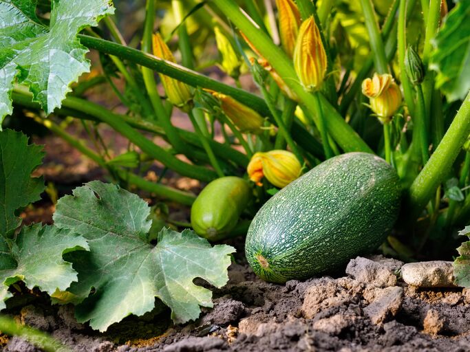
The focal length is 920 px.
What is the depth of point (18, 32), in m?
1.166
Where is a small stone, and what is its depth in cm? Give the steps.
Location: (429, 273)
Opposite edges: (401, 273), (453, 275)
Span in pixels = √((453 − 401)² + (275 − 273)²) = 52 px
Actual span ≈ 6.3 cm
Distance = focal length × actual span / span in pixels = 920 × 6.3 / 52 = 111.5 cm
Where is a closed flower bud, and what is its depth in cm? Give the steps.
Location: (310, 56)
Opposite edges: (307, 18), (312, 91)
Span in pixels = √((312 − 307)² + (91 − 18)²) = 73 px
Actual span ≈ 9.6 cm
Distance = focal length × actual span / span in pixels = 920 × 9.6 / 73 = 121.0 cm
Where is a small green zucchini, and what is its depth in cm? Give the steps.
Location: (219, 207)
Opposite edges: (199, 234), (242, 179)
Span in pixels = √((242 − 199)² + (234 − 179)²) = 70 px
Actual span ≈ 10.0 cm
Distance = focal length × actual span / span in pixels = 920 × 10.0 / 70 = 131.4 cm
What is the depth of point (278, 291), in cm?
116.0
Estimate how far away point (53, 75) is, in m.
1.110
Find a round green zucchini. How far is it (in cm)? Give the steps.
Location: (325, 218)
Opposite edges: (250, 265), (396, 174)
Span in pixels = √((396 − 250)² + (265 − 174)²) = 172 px
Actual span ≈ 22.1 cm
Distance = focal length × actual span / span in pixels = 920 × 22.1 / 172 = 118.2 cm
